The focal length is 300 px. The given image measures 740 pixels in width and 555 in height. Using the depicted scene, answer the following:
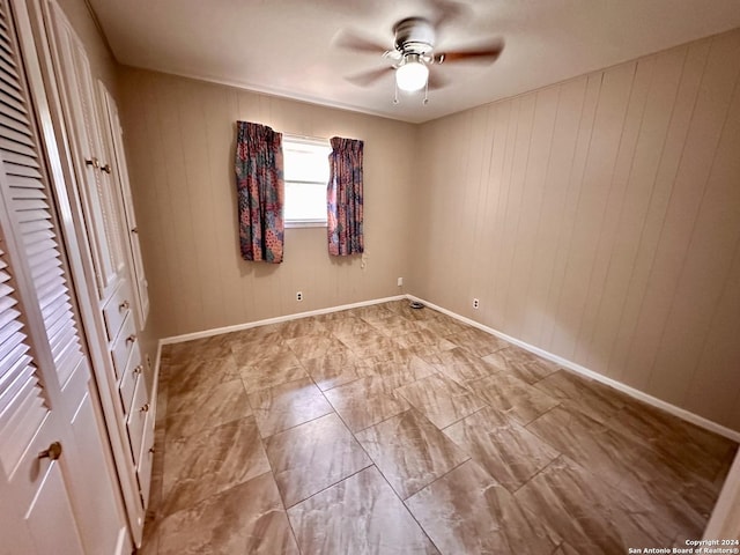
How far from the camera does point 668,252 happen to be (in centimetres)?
204

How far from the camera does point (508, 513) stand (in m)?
1.39

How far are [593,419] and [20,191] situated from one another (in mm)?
2916

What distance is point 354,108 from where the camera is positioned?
133 inches

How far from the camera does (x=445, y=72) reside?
2.35 metres

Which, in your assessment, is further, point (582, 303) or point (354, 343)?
point (354, 343)

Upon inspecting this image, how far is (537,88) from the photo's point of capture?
261 centimetres

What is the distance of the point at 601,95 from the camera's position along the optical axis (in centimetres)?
225

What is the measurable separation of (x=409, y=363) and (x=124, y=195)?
8.08ft

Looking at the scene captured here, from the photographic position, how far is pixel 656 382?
216cm

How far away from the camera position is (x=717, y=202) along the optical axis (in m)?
1.83

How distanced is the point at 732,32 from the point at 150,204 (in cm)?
423

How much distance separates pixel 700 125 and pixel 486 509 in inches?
102

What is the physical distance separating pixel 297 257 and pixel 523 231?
2.43m

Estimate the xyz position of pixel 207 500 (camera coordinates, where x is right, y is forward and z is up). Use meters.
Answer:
(-0.79, 1.43, -1.08)

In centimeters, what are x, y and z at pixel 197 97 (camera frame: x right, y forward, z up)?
(-157, 269, 163)

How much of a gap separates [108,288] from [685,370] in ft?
11.1

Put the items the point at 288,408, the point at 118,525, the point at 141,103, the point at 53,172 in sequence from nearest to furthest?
1. the point at 53,172
2. the point at 118,525
3. the point at 288,408
4. the point at 141,103

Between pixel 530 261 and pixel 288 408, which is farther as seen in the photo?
pixel 530 261

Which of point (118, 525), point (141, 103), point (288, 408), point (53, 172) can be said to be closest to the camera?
point (53, 172)

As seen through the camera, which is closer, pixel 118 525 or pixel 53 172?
pixel 53 172

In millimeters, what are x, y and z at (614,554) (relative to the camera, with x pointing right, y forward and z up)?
(1013, 1229, -1147)

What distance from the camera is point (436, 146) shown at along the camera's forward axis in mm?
3711
